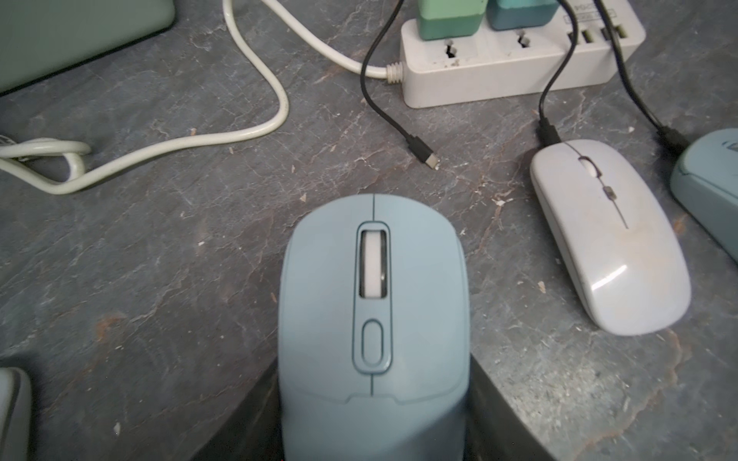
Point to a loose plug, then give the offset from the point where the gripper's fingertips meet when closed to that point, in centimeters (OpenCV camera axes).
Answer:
[429, 156], offset (3.9, -9.3, 8.3)

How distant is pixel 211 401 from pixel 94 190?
0.175 metres

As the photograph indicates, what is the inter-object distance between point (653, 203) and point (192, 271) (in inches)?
11.05

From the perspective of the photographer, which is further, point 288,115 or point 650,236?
point 288,115

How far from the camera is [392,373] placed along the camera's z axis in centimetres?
6.5

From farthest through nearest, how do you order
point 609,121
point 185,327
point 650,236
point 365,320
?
1. point 609,121
2. point 185,327
3. point 650,236
4. point 365,320

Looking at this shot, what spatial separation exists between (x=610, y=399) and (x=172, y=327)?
0.256 meters

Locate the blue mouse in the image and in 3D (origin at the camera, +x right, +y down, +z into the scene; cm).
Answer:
(373,319), at (0.0, 2.4, 6.8)

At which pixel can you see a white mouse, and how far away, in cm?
(606, 239), 13.7 cm

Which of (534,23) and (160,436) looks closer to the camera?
(160,436)

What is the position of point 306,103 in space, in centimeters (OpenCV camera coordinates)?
(-5.3, -8.9, 20.6)

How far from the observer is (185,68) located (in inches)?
8.88

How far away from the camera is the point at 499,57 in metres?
0.169

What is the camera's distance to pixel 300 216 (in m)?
0.179

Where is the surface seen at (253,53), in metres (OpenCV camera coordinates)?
(-0.102, -0.136, 0.220)

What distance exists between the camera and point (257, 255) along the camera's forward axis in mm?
173

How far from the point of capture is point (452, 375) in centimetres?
6.7

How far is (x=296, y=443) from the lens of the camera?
0.067 m

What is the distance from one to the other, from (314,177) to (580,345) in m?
0.190

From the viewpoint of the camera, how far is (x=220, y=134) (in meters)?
0.194
